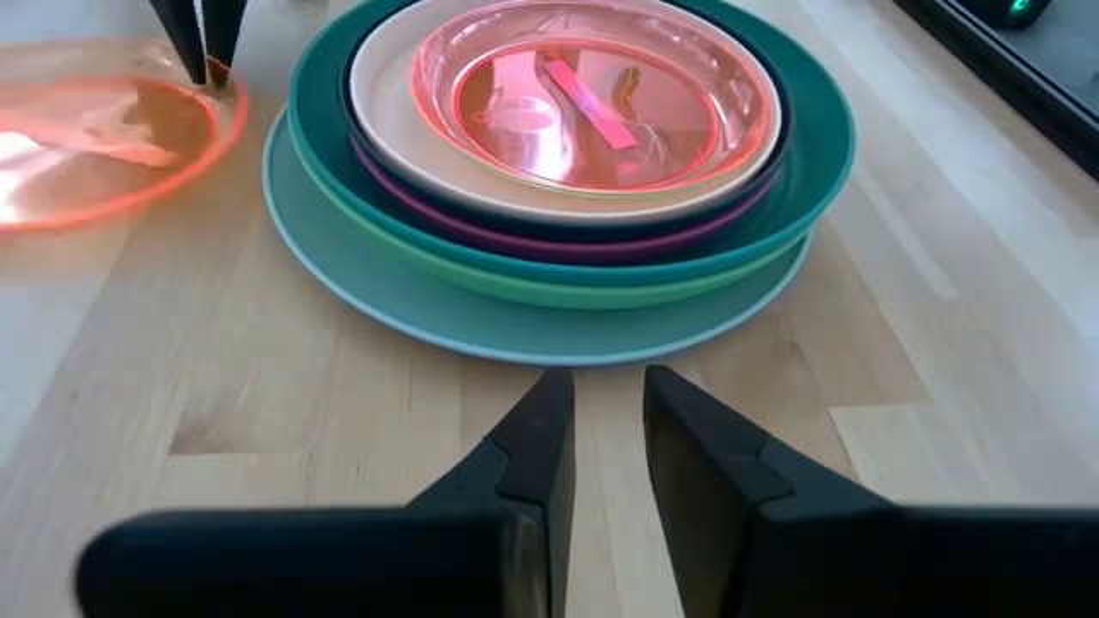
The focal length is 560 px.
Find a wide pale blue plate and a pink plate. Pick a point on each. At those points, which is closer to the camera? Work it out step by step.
Wide pale blue plate: pixel (474, 325), depth ≈ 20.4 cm
Pink plate: pixel (596, 96), depth ≈ 26.1 cm
Comparison: 20.4 < 26.1
Answer: wide pale blue plate
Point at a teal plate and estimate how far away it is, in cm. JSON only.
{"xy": [780, 220], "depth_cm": 21.4}
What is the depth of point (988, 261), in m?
0.28
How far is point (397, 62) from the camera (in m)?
0.24
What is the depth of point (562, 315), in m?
0.21
